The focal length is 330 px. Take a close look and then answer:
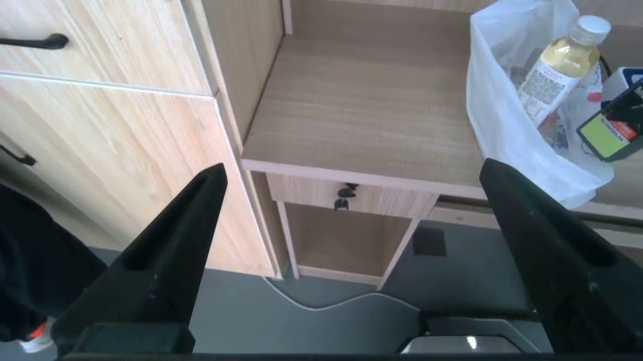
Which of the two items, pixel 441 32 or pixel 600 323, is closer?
pixel 600 323

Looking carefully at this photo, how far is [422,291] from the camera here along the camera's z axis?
108.4 centimetres

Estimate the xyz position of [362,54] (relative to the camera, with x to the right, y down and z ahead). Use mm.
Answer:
(87, -254, 634)

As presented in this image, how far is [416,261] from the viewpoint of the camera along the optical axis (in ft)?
3.734

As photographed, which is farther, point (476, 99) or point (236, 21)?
point (476, 99)

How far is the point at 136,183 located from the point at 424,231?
0.931 meters

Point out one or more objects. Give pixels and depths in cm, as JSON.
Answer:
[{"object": "bag", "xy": [512, 110], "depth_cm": 41.8}, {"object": "bottle", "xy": [558, 65], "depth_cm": 42.8}]

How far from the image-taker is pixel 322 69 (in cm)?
60.8

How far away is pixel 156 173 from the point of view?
59.1 cm

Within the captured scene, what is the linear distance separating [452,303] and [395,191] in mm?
717

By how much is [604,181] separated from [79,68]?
638 millimetres

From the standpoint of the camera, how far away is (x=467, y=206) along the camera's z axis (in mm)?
559

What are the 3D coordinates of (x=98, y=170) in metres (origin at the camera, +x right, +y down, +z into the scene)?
(-0.393, -0.033, 0.611)

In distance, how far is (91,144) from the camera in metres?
0.541

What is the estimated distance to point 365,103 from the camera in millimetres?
562

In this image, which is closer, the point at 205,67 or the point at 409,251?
the point at 205,67

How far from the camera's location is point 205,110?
436 mm

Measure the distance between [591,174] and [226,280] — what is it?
99.9cm
